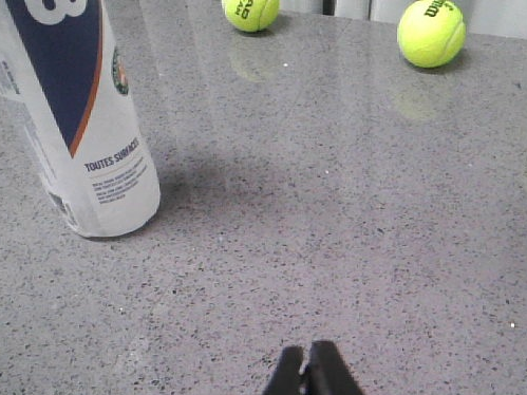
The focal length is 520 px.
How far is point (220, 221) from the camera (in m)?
0.391
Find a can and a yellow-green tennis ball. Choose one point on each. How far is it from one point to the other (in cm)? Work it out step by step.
Can: at (52, 60), depth: about 27.6 cm
Yellow-green tennis ball: at (244, 20), depth: about 59.2 cm
Difference across the image: about 16.7 cm
Depth difference = 59.2 - 27.6 = 31.6 cm
Straight-line distance = sqrt(difference across the image^2 + depth difference^2) = sqrt(16.7^2 + 31.6^2) = 35.7 cm
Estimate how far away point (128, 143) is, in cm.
33.9
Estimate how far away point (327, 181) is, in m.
0.423
